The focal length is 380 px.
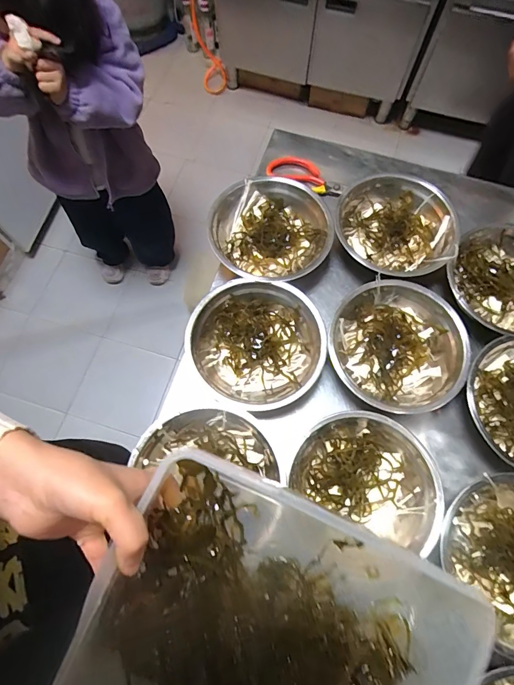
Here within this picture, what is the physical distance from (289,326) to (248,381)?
104 mm

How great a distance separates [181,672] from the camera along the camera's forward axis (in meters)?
0.312

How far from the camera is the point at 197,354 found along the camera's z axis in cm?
58.4

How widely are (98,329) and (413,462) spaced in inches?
51.64

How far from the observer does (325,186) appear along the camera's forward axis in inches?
27.53

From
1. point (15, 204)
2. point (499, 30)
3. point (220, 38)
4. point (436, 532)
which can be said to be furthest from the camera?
point (220, 38)

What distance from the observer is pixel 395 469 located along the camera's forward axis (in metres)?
0.506

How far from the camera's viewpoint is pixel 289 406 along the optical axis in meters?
0.516

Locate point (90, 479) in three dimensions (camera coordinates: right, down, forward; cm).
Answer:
(-11.0, 9.1, 25.3)

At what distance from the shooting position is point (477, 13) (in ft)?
4.565

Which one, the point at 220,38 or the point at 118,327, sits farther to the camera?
the point at 220,38

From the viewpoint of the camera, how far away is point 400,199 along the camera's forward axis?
658 mm

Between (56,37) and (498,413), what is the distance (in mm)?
894

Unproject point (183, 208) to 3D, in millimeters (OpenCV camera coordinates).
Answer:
(-322, -585, 1662)

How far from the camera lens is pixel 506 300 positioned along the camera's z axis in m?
0.588

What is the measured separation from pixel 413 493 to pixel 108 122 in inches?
33.82

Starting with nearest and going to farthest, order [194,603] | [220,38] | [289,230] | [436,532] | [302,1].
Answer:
1. [194,603]
2. [436,532]
3. [289,230]
4. [302,1]
5. [220,38]

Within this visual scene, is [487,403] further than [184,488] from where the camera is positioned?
Yes

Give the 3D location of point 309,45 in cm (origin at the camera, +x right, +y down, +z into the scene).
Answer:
(26.0, -146.5, 188.3)

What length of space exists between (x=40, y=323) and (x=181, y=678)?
4.716 ft

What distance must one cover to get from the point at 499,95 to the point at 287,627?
6.441 feet

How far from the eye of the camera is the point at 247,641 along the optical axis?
0.324 m

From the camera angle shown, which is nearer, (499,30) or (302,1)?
(499,30)
